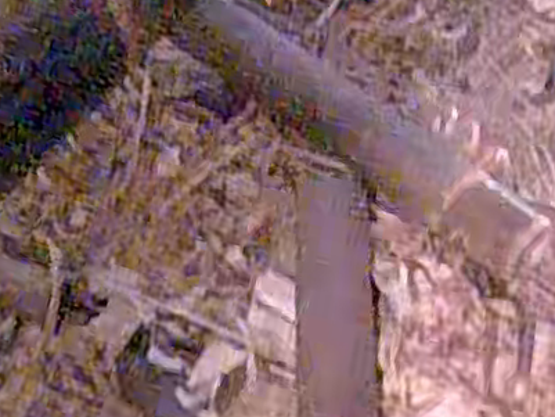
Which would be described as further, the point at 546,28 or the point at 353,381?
the point at 546,28

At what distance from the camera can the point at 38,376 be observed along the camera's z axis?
0.652 meters

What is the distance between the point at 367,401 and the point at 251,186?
19.1cm

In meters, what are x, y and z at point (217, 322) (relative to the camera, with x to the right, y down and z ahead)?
(-0.040, 0.077, 0.663)

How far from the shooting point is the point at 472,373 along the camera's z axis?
0.620m

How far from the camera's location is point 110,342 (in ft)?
2.156

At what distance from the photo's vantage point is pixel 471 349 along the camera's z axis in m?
0.627

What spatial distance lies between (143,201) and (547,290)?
0.301 metres

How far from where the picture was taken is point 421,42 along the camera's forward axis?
0.815 meters

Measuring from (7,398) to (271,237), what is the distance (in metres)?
0.208

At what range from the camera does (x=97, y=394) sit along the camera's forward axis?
642 millimetres

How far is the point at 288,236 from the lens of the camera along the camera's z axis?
2.291 ft

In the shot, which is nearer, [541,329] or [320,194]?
[541,329]

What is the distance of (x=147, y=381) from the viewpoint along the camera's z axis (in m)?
0.641

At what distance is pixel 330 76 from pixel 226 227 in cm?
16.4

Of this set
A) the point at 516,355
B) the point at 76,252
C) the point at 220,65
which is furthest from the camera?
the point at 220,65

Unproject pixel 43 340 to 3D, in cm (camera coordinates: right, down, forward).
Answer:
(-15.8, 8.9, 66.4)

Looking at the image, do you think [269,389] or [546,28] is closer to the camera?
[269,389]

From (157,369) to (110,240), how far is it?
115 mm

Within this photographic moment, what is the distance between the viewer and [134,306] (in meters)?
0.673

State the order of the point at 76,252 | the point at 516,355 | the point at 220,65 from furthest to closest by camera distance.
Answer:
the point at 220,65 > the point at 76,252 > the point at 516,355

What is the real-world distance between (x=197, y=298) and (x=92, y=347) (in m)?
0.077

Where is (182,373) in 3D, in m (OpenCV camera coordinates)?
(-0.062, 0.107, 0.640)
